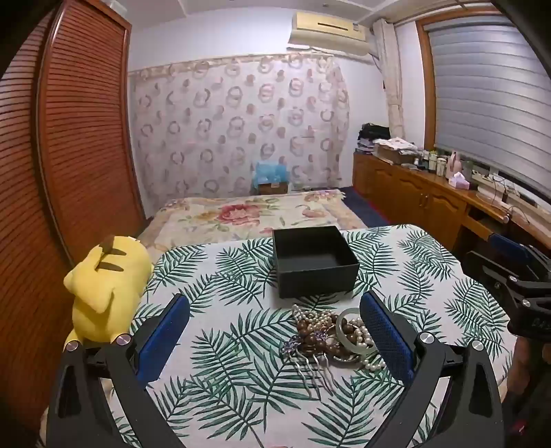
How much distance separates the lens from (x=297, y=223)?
119.3 cm

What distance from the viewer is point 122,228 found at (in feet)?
3.117

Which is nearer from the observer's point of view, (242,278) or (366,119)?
(242,278)

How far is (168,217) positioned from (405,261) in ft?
4.132

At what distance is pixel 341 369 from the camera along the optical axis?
21.6 centimetres

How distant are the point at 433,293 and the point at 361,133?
89.87 inches

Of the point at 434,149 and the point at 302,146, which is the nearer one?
the point at 434,149

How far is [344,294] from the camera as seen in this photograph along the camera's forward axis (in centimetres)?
33.0

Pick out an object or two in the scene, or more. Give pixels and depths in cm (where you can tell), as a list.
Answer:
- closed blind [489, 100]
- black box [315, 262]: 40.7 cm

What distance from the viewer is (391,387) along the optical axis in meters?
0.179

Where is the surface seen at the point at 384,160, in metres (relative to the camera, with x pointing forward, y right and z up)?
(1.739, 1.041, 0.704)

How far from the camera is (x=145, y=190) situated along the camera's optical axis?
200.9 cm

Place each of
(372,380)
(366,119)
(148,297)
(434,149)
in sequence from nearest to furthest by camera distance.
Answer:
(372,380), (148,297), (434,149), (366,119)

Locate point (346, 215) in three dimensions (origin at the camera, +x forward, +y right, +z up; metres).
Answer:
(1.255, 0.439, 0.114)

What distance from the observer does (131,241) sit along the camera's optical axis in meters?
0.622

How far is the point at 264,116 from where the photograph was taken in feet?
6.291

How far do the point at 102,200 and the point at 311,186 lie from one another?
2.010m

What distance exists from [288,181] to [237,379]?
205.5 centimetres
